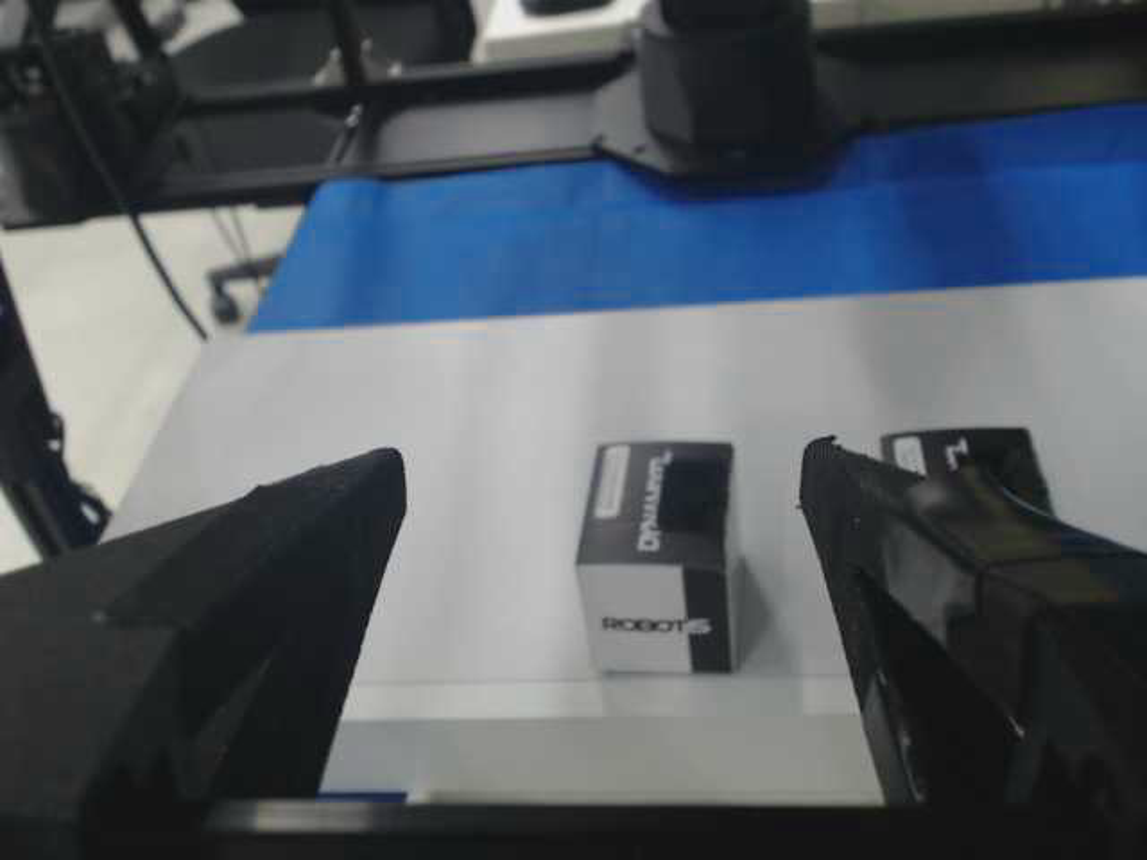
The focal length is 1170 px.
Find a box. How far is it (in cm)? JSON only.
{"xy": [658, 565], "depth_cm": 36.1}
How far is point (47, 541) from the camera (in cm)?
54.5
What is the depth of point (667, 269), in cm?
72.8
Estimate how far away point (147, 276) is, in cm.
227.3
